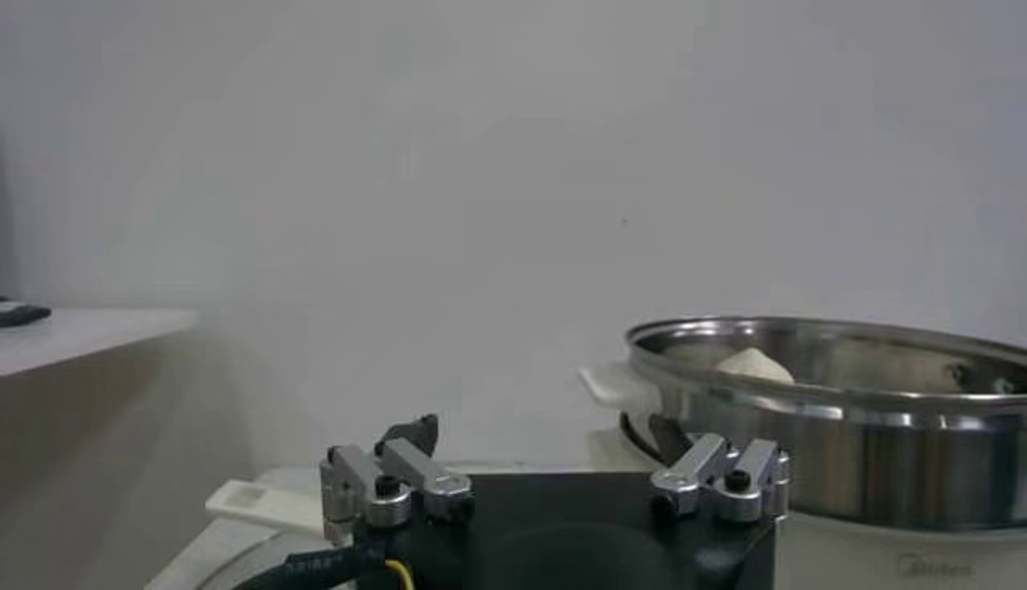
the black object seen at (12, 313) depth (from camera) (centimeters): 51.6
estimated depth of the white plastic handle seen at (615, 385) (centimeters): 37.4
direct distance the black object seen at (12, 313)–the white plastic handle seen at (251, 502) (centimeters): 33.6
